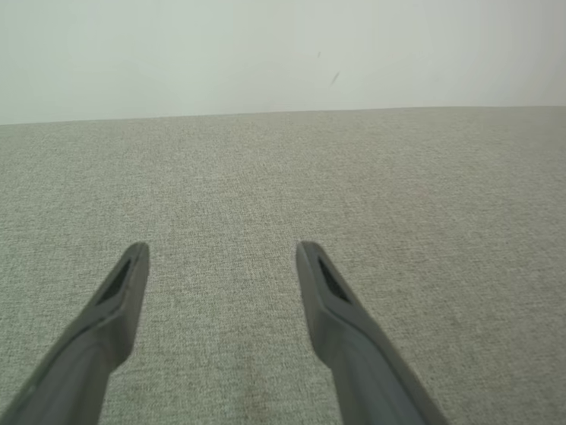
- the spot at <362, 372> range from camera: 2.7 inches
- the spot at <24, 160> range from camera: 10.9 inches
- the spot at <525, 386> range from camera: 6.8 inches
